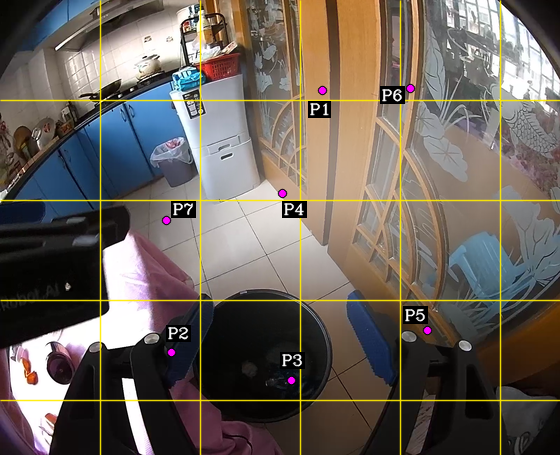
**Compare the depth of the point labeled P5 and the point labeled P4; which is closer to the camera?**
the point labeled P5

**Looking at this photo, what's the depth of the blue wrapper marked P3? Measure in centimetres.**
approx. 41.2cm

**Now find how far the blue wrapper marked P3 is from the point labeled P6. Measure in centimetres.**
approx. 64.9cm

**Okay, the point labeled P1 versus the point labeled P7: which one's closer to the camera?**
the point labeled P1

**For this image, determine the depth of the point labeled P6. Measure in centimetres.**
approx. 26.1cm

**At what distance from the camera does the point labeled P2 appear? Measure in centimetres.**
approx. 6.4cm

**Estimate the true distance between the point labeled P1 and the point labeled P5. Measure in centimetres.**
approx. 72.8cm

